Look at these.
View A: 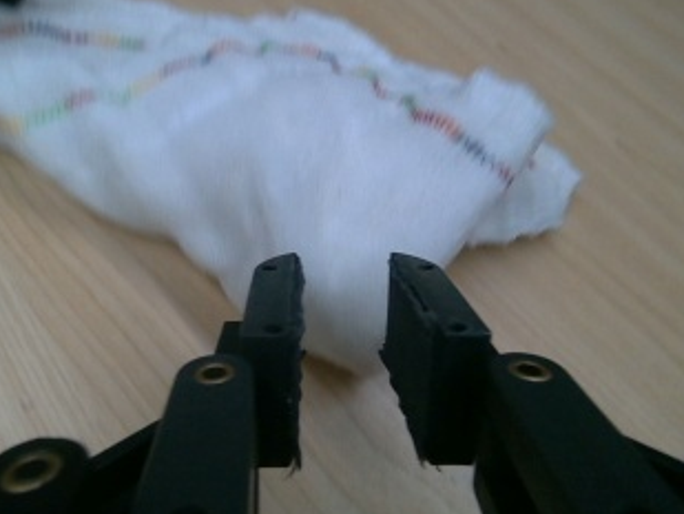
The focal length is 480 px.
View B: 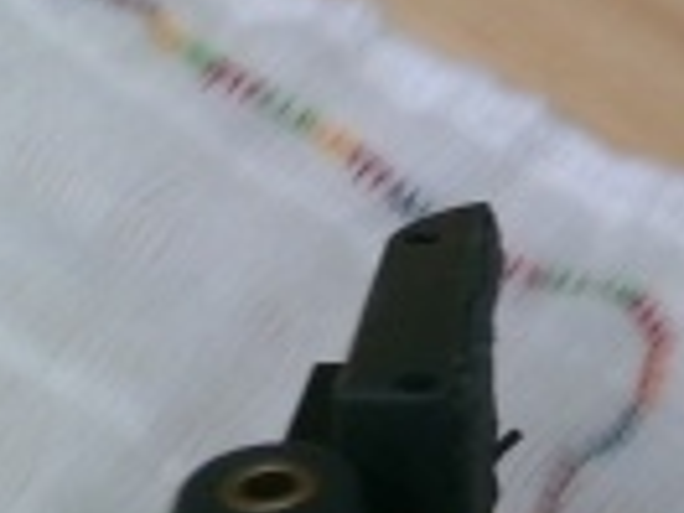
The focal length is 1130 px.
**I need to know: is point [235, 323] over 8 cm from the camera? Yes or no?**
Yes.

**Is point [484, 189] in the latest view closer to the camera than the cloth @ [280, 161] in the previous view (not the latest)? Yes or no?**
No.

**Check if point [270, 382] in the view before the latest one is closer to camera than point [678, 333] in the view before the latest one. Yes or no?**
Yes.

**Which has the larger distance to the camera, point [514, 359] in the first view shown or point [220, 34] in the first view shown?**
point [220, 34] in the first view shown

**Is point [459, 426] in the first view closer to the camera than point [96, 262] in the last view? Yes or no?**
Yes.

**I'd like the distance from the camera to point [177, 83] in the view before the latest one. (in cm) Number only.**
17

